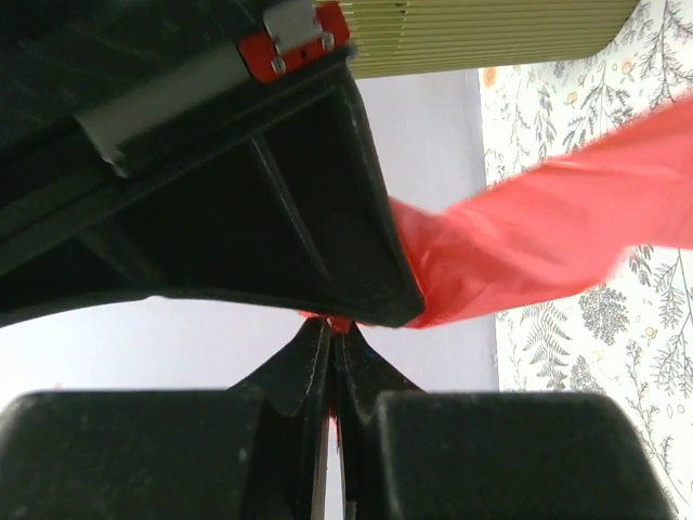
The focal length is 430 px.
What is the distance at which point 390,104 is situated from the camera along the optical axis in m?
0.619

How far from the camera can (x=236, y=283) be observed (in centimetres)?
10.8

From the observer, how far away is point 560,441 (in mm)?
31

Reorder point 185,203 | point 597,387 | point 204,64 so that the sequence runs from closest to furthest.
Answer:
point 204,64 → point 185,203 → point 597,387

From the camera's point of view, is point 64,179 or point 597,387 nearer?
point 64,179

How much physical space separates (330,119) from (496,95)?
54.5cm

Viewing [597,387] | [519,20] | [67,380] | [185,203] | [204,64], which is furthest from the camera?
[67,380]

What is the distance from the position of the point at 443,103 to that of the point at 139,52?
2.049 ft

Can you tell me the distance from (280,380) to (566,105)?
0.464 meters

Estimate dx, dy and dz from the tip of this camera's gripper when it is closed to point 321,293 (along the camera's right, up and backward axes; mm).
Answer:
(-3, 10, 30)

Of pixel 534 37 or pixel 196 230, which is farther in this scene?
pixel 534 37

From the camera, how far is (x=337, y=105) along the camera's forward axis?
9.2cm

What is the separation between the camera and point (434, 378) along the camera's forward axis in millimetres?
619

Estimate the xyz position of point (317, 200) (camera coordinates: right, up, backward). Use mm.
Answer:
(-5, 16, -106)

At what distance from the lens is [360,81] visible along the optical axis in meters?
0.617

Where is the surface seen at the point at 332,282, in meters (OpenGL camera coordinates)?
(-0.001, -0.005, -0.120)

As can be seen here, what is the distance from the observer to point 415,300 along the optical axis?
0.134m

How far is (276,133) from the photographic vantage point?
9.2 centimetres

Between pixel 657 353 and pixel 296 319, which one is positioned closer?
pixel 657 353

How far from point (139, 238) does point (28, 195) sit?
2.2 centimetres

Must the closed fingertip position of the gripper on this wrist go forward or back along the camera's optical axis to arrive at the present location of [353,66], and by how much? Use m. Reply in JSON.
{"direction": "forward", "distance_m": 0.200}

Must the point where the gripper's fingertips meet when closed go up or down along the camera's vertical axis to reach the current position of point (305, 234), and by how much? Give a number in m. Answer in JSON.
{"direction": "up", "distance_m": 0.025}

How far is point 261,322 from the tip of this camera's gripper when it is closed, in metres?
0.469

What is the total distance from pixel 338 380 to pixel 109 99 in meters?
0.065

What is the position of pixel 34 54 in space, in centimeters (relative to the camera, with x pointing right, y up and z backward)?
(-4.5, 3.1, -6.1)

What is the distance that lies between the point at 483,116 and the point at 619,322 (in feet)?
1.116

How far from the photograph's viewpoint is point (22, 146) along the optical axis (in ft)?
0.224
